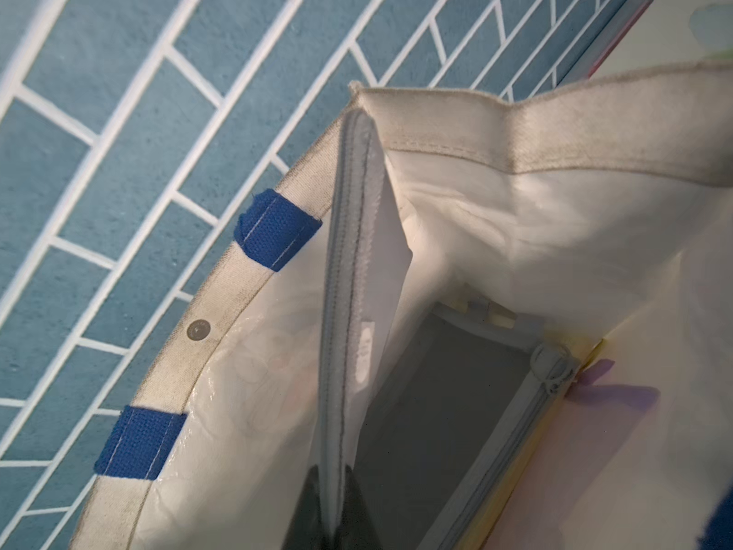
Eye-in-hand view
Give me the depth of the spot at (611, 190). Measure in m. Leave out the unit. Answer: 0.117
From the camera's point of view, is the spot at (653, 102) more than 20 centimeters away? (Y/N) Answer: N
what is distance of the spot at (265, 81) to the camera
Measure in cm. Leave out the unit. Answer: 19.7
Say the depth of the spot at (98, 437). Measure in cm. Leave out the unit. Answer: 24.0
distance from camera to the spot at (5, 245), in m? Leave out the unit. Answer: 0.152
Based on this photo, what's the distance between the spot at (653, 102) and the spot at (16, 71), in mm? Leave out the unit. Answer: 246
